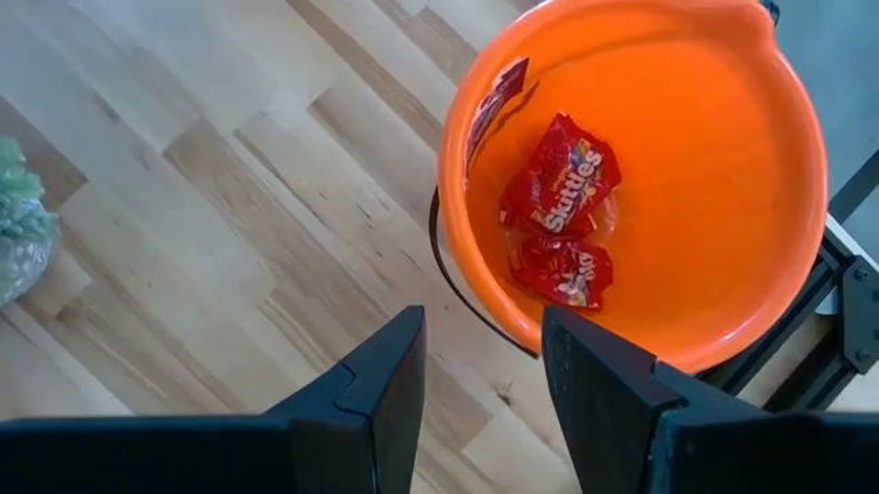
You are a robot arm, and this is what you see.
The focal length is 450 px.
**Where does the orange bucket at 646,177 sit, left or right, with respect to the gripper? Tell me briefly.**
I'm going with right.

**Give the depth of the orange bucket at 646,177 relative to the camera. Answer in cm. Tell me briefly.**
I'd say 29 centimeters.

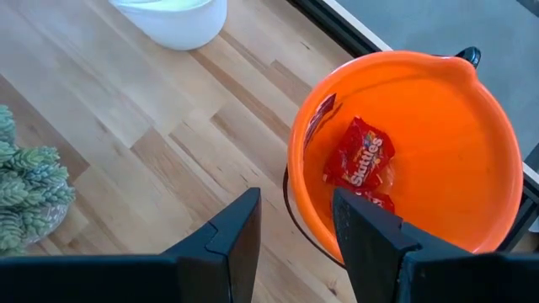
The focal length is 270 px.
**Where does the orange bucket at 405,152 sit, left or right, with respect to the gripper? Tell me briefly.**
I'm going with right.

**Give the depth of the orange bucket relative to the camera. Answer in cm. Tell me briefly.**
I'd say 30 centimeters.

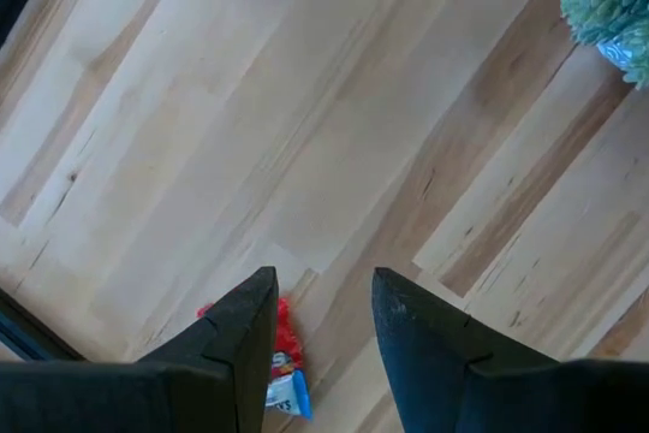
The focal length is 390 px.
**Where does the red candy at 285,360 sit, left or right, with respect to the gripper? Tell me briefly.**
I'm going with left.

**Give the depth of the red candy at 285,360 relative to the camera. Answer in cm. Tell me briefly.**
I'd say 28 centimeters.

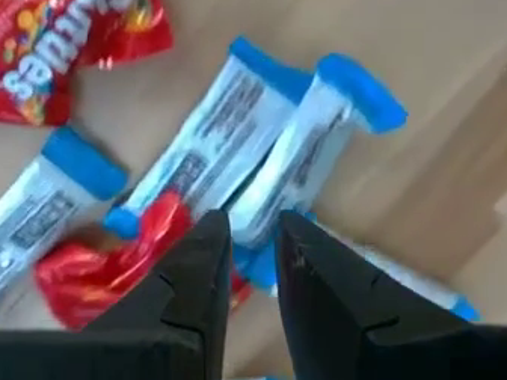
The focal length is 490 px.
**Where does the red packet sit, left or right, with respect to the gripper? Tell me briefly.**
I'm going with left.

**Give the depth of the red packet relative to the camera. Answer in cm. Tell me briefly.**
I'd say 16 centimeters.

